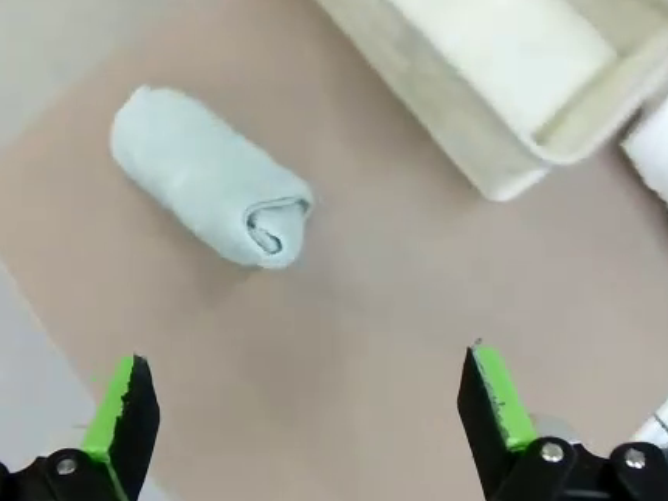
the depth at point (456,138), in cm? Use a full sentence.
Looking through the camera, point (456,138) is about 46.1 cm away.

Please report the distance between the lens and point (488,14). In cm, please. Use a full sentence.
The distance from the camera to point (488,14) is 47.9 cm.

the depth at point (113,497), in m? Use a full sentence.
The camera sees point (113,497) at a depth of 0.089 m.

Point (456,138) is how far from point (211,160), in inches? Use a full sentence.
The Euclidean distance from point (211,160) to point (456,138) measures 8.2 in.

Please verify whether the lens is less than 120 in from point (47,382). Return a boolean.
true

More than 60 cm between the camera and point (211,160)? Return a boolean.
false

